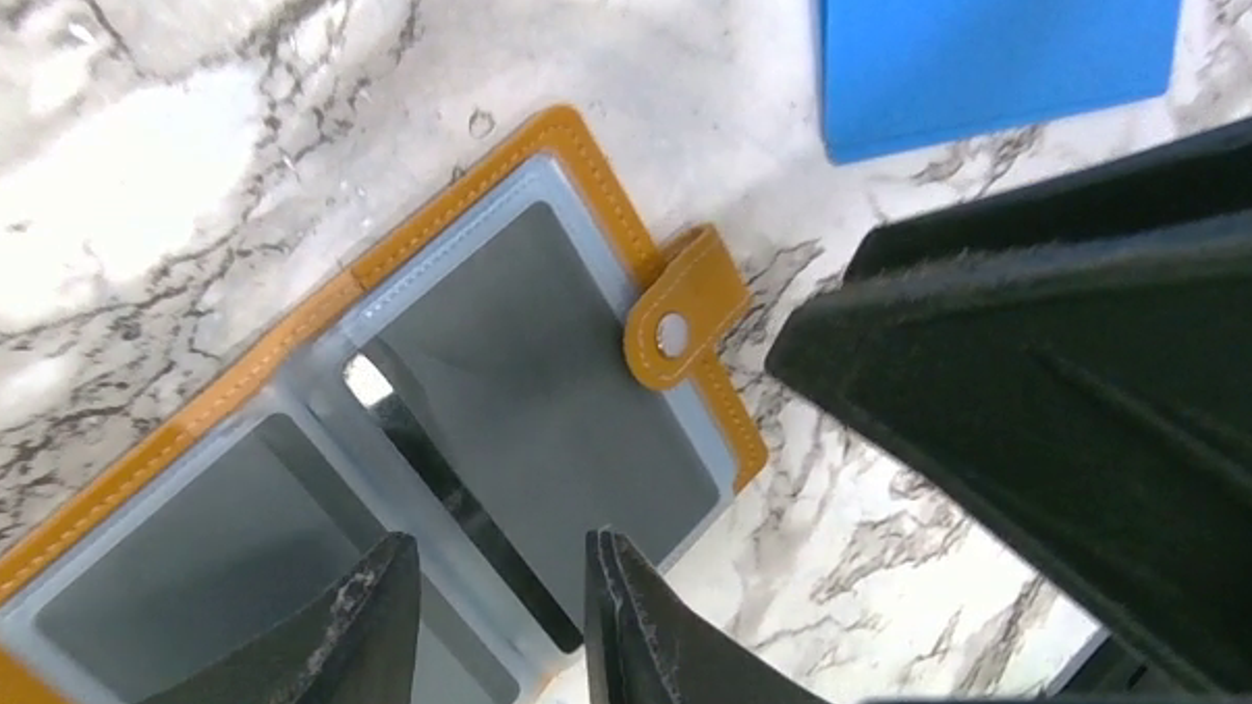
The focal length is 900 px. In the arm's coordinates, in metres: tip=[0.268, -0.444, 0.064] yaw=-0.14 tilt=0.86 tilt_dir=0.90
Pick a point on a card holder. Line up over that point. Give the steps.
Card holder: pixel (484, 405)
Where the gripper would land: (424, 509)
Gap right in the picture ≈ 0.012 m
Gap up in the picture ≈ 0.020 m
Picture right, in the arm's axes = (cos(yaw), sin(yaw)) = (cos(-0.14), sin(-0.14)) = (0.990, -0.140)
Picture up, in the arm's axes = (-sin(yaw), cos(yaw)) = (0.140, 0.990)
Move = gap right × picture right + gap up × picture up = 0.012 × (0.990, -0.140) + 0.020 × (0.140, 0.990) = (0.015, 0.018) m
Goal = tip + move = (0.268, -0.444) + (0.015, 0.018) = (0.283, -0.426) m
Distance to move = √(0.015² + 0.018²) = 0.023 m
Lined up already (within 0.02 m)? 0.023 ≥ 0.02, so no
